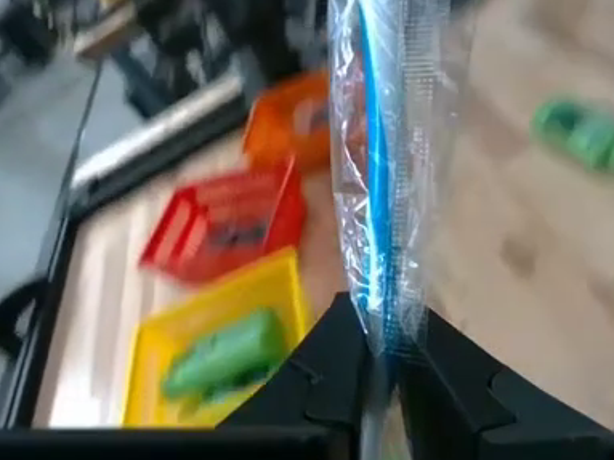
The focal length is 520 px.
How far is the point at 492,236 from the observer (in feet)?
1.537

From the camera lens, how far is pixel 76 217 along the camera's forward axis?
96.4 cm

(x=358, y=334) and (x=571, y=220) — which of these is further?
(x=571, y=220)

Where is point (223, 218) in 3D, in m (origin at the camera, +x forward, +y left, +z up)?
(0.677, 0.106, 0.014)

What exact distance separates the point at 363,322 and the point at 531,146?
1.644 ft

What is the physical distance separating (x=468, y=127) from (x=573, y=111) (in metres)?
0.124

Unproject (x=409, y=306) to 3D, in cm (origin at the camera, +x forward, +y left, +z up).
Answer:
(9.1, -1.8, -1.4)

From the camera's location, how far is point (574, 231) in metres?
0.426

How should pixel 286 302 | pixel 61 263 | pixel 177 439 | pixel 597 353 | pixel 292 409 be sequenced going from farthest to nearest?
1. pixel 61 263
2. pixel 286 302
3. pixel 597 353
4. pixel 292 409
5. pixel 177 439

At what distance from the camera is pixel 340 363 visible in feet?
0.244

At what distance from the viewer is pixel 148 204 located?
890mm

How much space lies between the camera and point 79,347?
689mm

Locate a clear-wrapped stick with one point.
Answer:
(382, 157)

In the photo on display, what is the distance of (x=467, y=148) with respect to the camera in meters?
0.581

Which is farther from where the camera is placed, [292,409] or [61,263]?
[61,263]

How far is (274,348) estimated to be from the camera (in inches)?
18.12

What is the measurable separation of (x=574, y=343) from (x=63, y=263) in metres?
0.770

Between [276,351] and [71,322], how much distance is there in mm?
418
